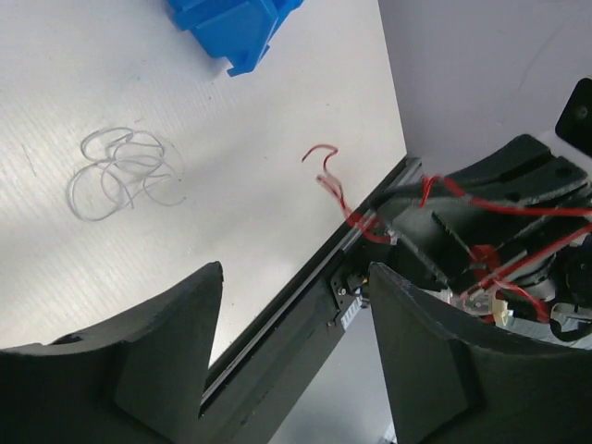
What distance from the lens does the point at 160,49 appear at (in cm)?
33.8

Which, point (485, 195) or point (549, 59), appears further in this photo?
point (549, 59)

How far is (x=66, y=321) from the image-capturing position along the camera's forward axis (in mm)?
296

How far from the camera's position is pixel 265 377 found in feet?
1.569

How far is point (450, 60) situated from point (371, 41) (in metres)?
0.161

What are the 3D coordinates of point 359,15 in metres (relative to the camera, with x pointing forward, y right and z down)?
(0.583, 0.099, -0.344)

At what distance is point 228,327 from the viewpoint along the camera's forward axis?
429 millimetres

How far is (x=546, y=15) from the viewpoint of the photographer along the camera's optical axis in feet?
1.810

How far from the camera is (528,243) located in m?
0.225

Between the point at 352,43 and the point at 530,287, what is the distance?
0.463 metres

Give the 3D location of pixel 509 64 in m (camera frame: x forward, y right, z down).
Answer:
(0.613, 0.360, -0.279)

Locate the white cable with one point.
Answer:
(120, 171)

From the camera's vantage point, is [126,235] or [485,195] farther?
[126,235]

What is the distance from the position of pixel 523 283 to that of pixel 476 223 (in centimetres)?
8.3

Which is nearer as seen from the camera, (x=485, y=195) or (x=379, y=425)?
(x=485, y=195)

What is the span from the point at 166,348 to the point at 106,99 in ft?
0.951

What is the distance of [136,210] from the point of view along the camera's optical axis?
333 mm

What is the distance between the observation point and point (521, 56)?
0.598 metres
